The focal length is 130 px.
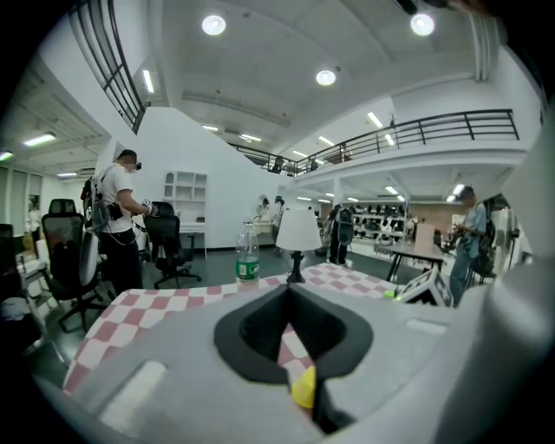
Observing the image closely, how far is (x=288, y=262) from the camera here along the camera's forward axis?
2577mm

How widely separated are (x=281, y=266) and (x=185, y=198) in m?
2.372

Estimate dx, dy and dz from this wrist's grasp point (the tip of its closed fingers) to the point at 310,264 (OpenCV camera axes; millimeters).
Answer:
(511, 841, 2393)

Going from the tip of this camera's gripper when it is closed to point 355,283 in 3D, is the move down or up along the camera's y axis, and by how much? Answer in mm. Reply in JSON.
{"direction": "down", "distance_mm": 260}

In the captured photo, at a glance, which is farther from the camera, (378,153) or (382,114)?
(382,114)

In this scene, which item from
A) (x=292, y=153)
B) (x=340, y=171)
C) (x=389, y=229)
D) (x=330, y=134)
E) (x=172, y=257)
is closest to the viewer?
(x=172, y=257)

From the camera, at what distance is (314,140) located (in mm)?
5817

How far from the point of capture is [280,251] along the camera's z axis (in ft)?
9.995

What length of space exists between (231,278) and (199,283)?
45.7 centimetres

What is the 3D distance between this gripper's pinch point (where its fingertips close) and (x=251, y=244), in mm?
346

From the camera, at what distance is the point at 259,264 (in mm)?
2381

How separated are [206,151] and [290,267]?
298.9 cm

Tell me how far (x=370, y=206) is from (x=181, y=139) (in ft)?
16.251

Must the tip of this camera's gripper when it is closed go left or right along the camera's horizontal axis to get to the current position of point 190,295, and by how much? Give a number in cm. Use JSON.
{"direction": "left", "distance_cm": 36.5}

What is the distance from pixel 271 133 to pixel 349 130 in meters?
3.742

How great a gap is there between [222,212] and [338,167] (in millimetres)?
3320

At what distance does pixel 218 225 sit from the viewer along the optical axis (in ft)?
9.003

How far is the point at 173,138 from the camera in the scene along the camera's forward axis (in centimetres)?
196.8

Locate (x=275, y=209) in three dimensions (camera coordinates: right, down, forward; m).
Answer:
(-0.196, -0.246, 2.929)

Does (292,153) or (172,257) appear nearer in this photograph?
(172,257)

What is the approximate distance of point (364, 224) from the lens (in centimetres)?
335.0

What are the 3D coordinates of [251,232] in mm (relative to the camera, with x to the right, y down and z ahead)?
(-113, 43, 439)

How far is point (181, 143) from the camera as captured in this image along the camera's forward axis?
2.089 metres

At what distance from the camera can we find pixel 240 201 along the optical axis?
9.926ft

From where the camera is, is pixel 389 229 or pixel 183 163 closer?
pixel 183 163

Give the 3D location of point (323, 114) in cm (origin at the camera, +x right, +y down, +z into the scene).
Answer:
(140.1, -372.0, 375.3)

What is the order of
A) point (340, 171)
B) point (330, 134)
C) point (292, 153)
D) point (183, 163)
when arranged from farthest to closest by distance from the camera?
point (292, 153) → point (330, 134) → point (340, 171) → point (183, 163)
